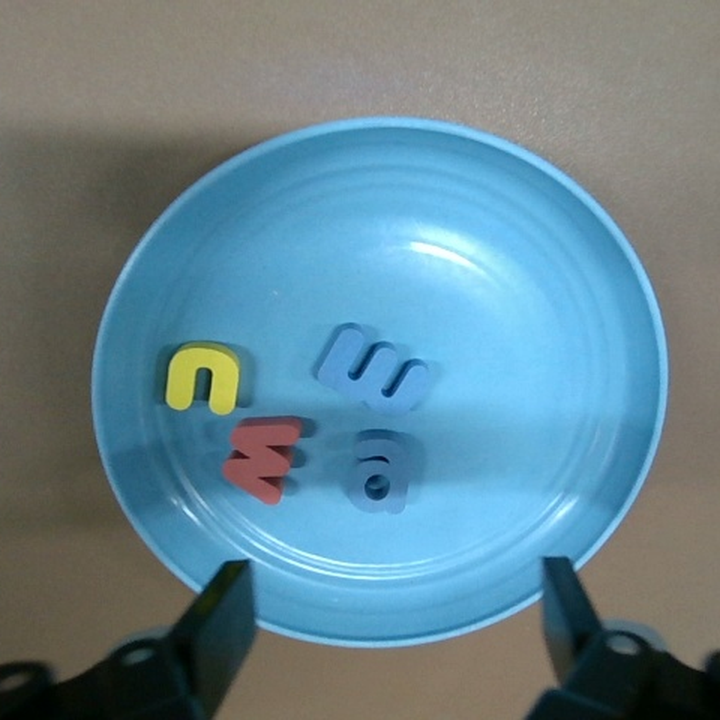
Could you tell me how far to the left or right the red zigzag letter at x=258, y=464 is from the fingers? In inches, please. From here, 2 in to the left.
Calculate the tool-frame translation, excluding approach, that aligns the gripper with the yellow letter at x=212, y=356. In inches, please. Move the gripper 3 in to the left and 2 in up.
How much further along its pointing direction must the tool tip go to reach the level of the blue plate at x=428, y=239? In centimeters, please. 5 cm forward.
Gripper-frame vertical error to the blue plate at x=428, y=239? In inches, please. The gripper's vertical error to the blue plate at x=428, y=239, expressed in its own frame, is 4 in up.
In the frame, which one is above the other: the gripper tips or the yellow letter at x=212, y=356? The yellow letter at x=212, y=356 appears above the gripper tips in the frame.
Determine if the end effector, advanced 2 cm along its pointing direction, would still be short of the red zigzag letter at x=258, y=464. Yes.
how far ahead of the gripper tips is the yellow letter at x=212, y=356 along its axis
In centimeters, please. Still 4 cm.
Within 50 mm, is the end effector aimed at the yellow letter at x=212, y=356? No.
